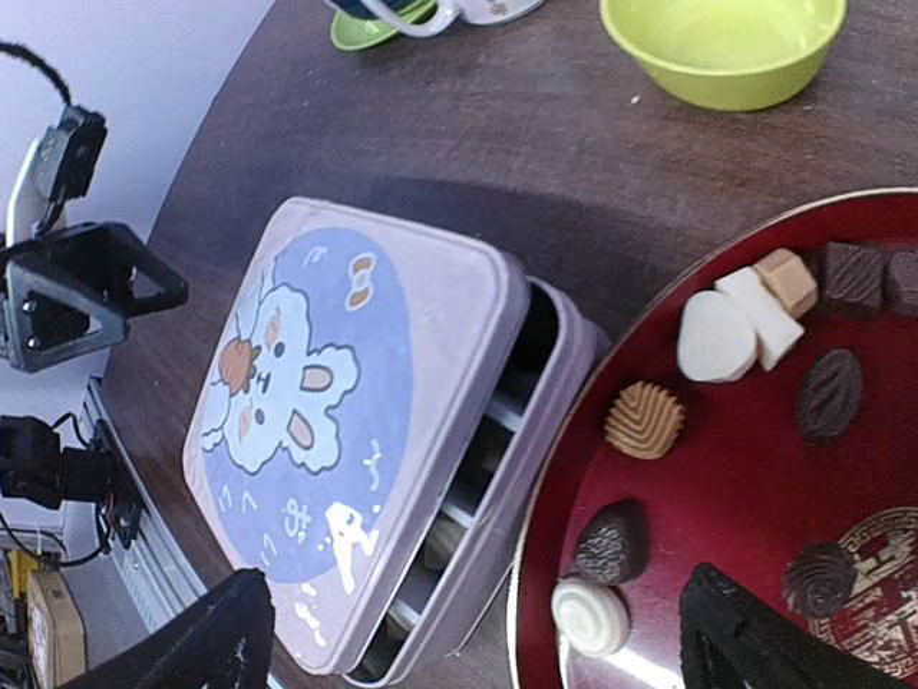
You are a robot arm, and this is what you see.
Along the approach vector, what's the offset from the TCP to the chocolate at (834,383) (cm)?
about 5.6 centimetres
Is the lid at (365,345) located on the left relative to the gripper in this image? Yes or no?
yes
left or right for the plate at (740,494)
right
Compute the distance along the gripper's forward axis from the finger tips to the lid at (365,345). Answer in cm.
about 9.8 centimetres
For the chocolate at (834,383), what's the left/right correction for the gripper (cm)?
right by 12.6 centimetres
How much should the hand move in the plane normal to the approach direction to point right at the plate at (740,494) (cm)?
right by 10.2 centimetres; down by 2.9 centimetres
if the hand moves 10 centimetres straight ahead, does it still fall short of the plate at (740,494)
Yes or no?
no
